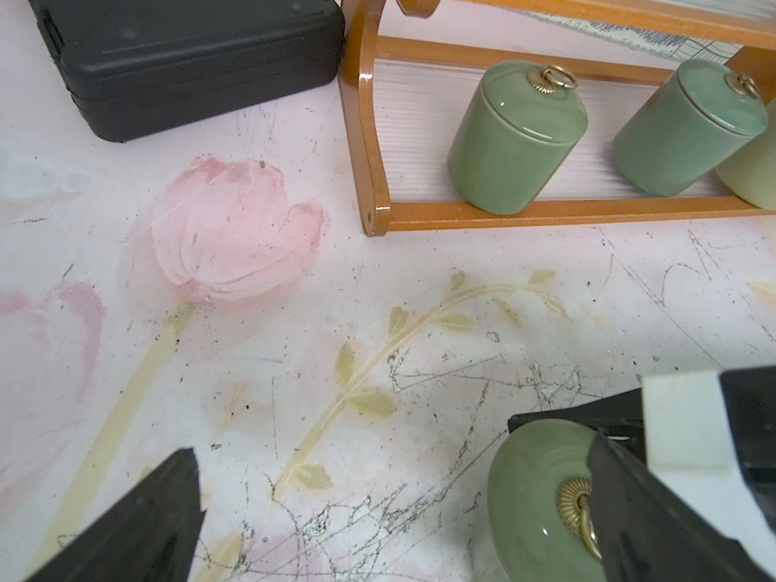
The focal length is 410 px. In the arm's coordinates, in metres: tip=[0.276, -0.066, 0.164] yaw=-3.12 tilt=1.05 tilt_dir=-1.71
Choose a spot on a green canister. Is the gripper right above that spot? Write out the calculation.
Green canister: at (523, 123)
Spot straight below the gripper: (325, 495)
Error right in the image ≈ 0.091 m
Error up in the image ≈ 0.179 m
Image right, in the arm's axes = (cos(yaw), sin(yaw)) = (cos(-3.12), sin(-3.12)) = (-1.000, -0.022)
Image up, in the arm's axes = (-sin(yaw), cos(yaw)) = (0.022, -1.000)
Move = error right × image right + error up × image up = 0.091 × (-1.000, -0.022) + 0.179 × (0.022, -1.000) = (-0.087, -0.181) m
Target = tip + move = (0.276, -0.066) + (-0.087, -0.181) = (0.189, -0.247) m
Distance to move = √((-0.087)² + (-0.181)²) = 0.201 m
Lined up (within 0.02 m)? 0.201 ≥ 0.02, so no
